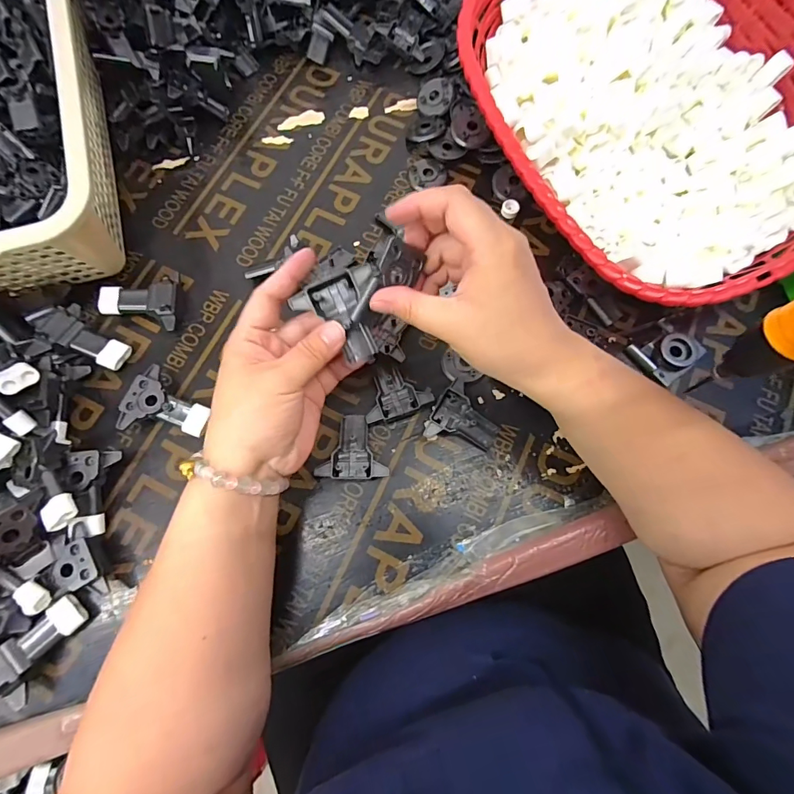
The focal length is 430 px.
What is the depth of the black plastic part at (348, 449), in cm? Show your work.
Edge pixels: (313, 472), (389, 472)
True size ≈ 6.4 cm
Size in pixels = 389 − 313 = 76 px
Depth = focal length × true size / size in pixels = 430 × 6.4 / 76 = 36.2 cm
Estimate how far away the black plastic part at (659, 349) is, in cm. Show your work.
Edge pixels: (634, 329), (686, 373)
True size ≈ 6.2 cm
Size in pixels = √((686 − 634)² + (373 − 329)²) = 68 px
Depth = focal length × true size / size in pixels = 430 × 6.2 / 68 = 39.2 cm
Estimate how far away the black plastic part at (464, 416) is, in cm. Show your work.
Edge pixels: (432, 408), (494, 442)
True size ≈ 6.0 cm
Size in pixels = √((494 − 432)² + (442 − 408)²) = 71 px
Depth = focal length × true size / size in pixels = 430 × 6.0 / 71 = 36.3 cm
